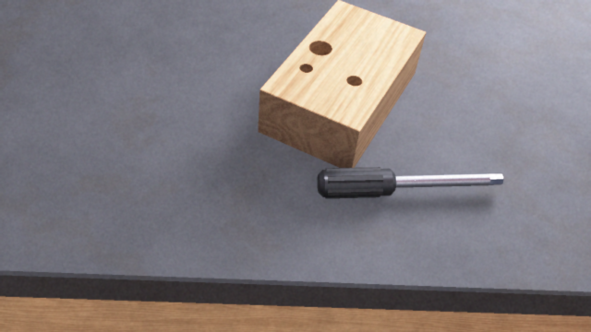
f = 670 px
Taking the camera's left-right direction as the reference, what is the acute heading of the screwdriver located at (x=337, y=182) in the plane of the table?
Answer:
Around 5°
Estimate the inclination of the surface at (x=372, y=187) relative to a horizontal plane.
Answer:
Around 53°
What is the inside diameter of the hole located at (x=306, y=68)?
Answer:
Around 1 cm
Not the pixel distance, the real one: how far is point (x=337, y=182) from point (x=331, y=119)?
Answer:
Around 4 cm
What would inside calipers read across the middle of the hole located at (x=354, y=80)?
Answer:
Around 1 cm
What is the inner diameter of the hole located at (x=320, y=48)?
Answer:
Around 2 cm
